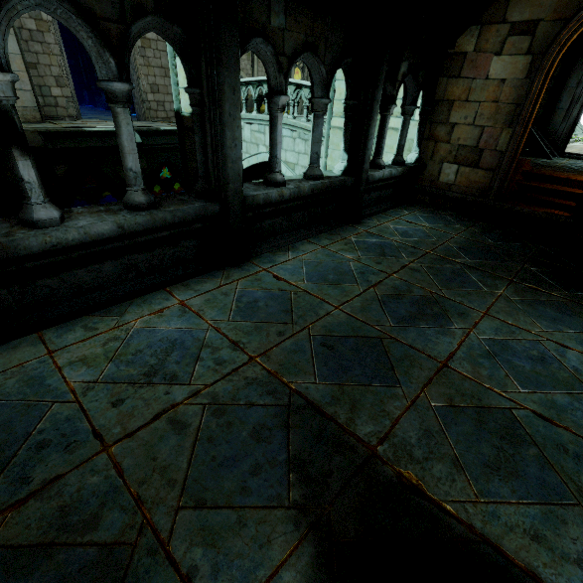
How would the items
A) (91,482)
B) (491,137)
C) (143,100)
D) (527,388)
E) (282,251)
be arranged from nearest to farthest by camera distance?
1. (91,482)
2. (527,388)
3. (282,251)
4. (491,137)
5. (143,100)

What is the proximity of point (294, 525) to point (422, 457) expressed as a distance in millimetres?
1065

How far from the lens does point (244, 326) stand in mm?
3578

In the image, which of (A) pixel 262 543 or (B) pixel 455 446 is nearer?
(A) pixel 262 543

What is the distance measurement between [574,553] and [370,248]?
4.54 meters

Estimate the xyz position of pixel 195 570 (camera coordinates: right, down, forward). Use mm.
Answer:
(-521, 1518, 1703)

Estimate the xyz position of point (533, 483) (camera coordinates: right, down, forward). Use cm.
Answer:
(173, 137, 219)

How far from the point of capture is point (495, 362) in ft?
10.7

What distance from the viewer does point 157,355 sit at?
3115mm

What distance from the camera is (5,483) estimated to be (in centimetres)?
205

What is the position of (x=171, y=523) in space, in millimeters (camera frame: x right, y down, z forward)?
(-718, 1395, 1889)

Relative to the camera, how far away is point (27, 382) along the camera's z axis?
2.75m

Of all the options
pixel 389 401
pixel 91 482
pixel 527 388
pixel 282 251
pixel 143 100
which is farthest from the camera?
pixel 143 100

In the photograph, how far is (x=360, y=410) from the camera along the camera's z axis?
2661 millimetres

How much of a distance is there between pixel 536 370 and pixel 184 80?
5205 mm

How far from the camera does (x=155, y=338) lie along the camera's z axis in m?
3.33

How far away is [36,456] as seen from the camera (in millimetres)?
2206

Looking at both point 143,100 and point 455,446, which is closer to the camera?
point 455,446

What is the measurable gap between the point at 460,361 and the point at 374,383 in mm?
1045

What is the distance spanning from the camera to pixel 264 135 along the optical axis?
12.7 metres

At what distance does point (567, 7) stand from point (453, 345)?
23.6ft

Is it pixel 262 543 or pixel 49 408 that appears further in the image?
pixel 49 408

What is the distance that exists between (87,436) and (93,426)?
83 millimetres
